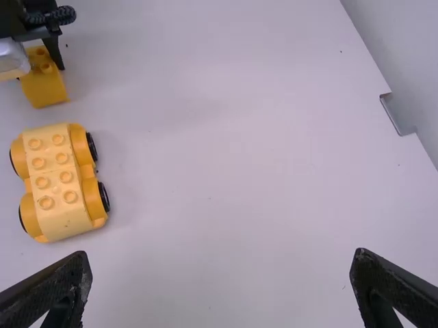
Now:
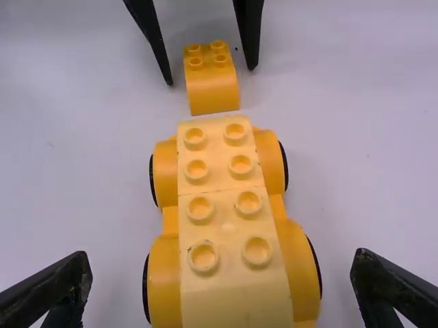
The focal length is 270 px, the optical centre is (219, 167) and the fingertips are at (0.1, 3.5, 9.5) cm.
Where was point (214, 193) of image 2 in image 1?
[49, 173]
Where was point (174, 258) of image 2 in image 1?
[33, 204]
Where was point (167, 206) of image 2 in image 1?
[26, 178]
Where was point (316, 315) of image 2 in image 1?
[104, 215]
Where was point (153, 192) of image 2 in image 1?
[15, 171]
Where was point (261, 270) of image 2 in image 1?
[73, 203]
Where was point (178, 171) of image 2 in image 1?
[27, 163]
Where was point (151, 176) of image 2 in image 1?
[12, 162]
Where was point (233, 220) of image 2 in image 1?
[59, 184]
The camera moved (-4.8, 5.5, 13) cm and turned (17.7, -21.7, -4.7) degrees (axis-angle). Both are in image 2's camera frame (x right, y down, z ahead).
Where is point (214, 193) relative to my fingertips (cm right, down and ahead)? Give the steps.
In image 1: (49, 173)
Lens distortion: too large to triangulate
Estimated depth ≈ 9.5 cm
Right of the camera = (x - centre x) × depth / focal length = (214 - 219) × 9.5 / 270 = -0.2 cm
Down from the camera = (y - centre y) × depth / focal length = (193 - 167) × 9.5 / 270 = 0.9 cm
From the fingertips = (right, down, depth) - fingertips = (-0.2, 0.9, 9.5) - (0.1, 3.5, 9.5) = (-0.3, -2.6, 0.0) cm
Between the fingers? no
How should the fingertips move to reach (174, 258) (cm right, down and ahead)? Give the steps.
In image 1: (33, 204)
Lens distortion: small, but the parallax is too slight for a reliable depth
Estimated depth ≈ 8.9 cm
Right of the camera = (x - centre x) × depth / focal length = (174 - 219) × 8.9 / 270 = -1.5 cm
Down from the camera = (y - centre y) × depth / focal length = (258 - 167) × 8.9 / 270 = 3.0 cm
From the fingertips = (right, down, depth) - fingertips = (-1.5, 3.0, 8.9) - (0.1, 3.5, 9.5) = (-1.6, -0.5, -0.6) cm
Between the fingers? yes
